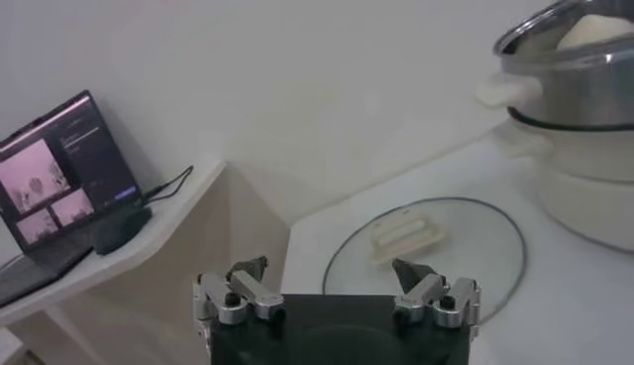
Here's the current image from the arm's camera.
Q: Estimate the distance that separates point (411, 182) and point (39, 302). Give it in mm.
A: about 633 mm
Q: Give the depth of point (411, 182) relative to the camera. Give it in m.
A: about 0.650 m
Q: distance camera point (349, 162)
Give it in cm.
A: about 70.1 cm
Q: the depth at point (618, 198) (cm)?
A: about 29.9 cm
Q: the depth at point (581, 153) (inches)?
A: about 11.9 in
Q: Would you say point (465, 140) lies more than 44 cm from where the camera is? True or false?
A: true
